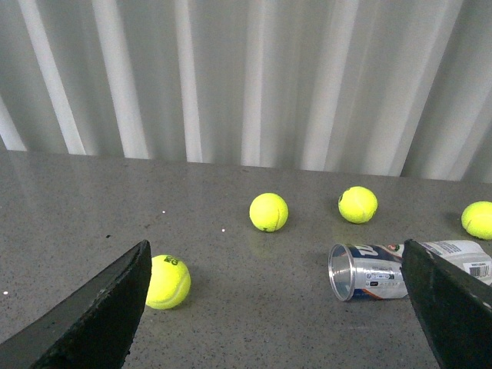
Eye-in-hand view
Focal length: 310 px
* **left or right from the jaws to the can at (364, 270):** right
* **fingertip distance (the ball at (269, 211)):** 40.7 centimetres
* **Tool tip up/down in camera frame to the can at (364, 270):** down
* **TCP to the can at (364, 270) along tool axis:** 20.9 centimetres
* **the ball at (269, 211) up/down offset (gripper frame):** down by 21.6 centimetres
